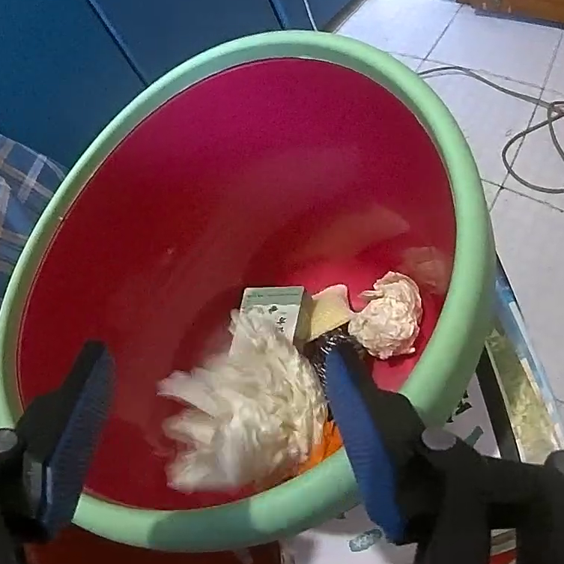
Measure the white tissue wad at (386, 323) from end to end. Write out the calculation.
Actual span ~ 6.8 cm
Edge pixels: (373, 355), (407, 276)
Span in pixels = sqrt((407 - 373)**2 + (355 - 276)**2) = 86 px
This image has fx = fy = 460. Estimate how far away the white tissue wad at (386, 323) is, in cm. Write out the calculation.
Depth = focal length * actual span / span in pixels = 460 * 6.8 / 86 = 36.4 cm
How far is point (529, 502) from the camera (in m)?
0.06
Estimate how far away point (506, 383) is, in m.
0.30
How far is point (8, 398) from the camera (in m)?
0.19
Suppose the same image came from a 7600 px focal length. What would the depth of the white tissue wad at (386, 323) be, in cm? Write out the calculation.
Depth = focal length * actual span / span in pixels = 7600 * 6.8 / 86 = 600.9 cm
